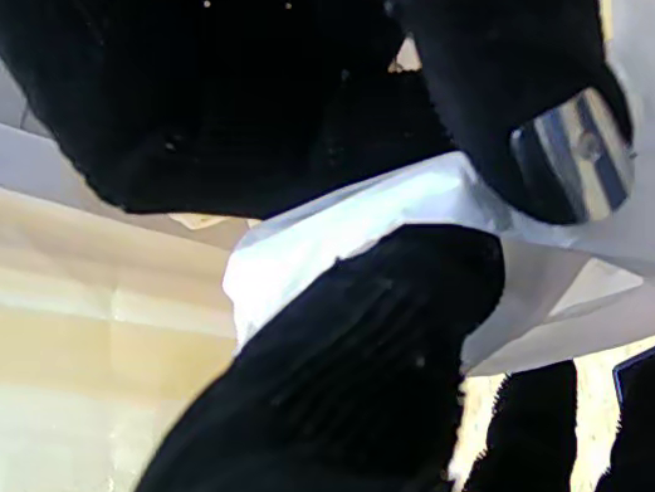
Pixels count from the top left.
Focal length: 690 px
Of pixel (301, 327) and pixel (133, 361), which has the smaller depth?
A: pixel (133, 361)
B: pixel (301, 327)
B
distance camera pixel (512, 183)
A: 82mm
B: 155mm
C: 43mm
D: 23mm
A
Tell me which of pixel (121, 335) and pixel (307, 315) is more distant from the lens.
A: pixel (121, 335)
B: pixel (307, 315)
A
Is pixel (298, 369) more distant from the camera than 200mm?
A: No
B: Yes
A
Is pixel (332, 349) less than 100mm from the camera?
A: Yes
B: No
A
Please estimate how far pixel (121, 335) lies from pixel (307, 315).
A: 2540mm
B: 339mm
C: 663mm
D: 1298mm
B
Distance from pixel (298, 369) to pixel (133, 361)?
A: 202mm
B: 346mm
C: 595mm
B
